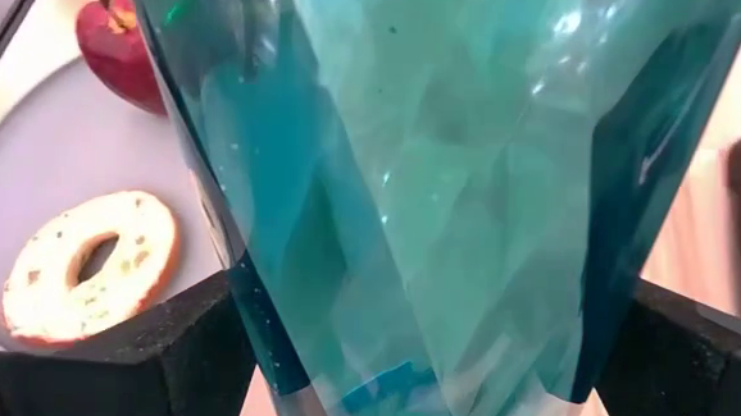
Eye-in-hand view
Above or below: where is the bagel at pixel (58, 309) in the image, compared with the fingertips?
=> In the image, the bagel at pixel (58, 309) is below the fingertips.
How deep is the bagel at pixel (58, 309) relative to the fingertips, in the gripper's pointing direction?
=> Approx. 11.3 cm.
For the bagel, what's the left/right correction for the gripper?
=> Should be 20.4 cm left.
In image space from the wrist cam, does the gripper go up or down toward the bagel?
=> It has to go down to point at the bagel.
